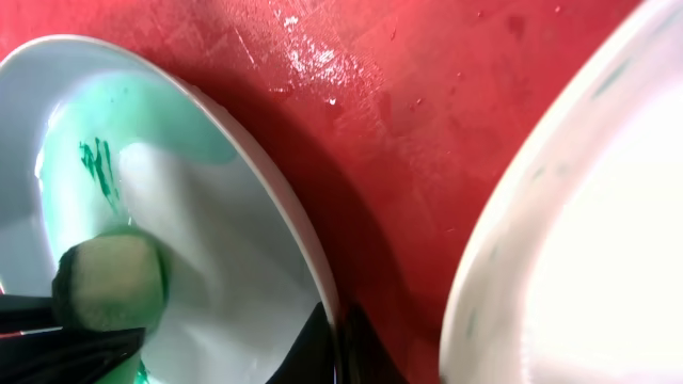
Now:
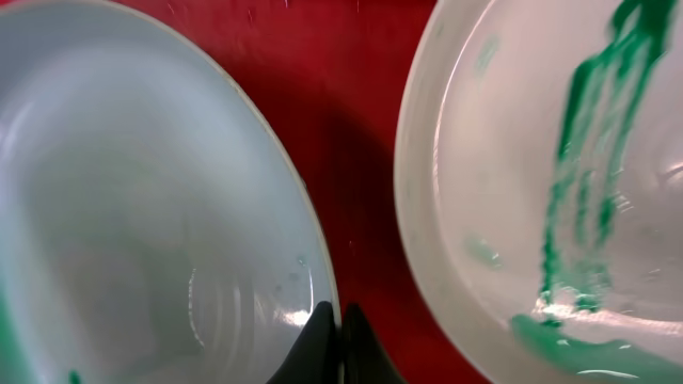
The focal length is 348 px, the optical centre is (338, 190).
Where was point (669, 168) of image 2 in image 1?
out of view
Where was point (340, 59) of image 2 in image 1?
[422, 62]
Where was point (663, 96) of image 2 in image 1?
out of view
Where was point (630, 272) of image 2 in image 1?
out of view
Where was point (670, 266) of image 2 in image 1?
out of view
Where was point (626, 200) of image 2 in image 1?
out of view
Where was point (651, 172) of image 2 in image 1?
out of view
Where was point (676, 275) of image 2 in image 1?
out of view
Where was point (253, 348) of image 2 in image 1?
out of view
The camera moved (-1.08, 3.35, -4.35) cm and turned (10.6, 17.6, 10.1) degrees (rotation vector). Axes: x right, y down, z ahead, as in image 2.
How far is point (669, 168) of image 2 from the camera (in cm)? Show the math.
In image 1: out of view, so can't triangulate
Depth ≈ 10.7 cm
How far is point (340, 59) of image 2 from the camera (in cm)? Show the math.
In image 1: (422, 62)
Lens distortion: small
Corrected for the turn = (422, 62) rotated by (-10.6, -17.6, -10.1) degrees = (296, 130)
Parallax in y = 130 - 59 = 71 px
Pixels from centre = 130 - 190 = -60 px
Depth = (focal length * move down - pixels from centre * move ahead) / parallax = (348 * 3.35 - (-60) * (-4.35)) / 71 = (1165.8 - 261) / 71 = 904.8 / 71 = 12.7 cm
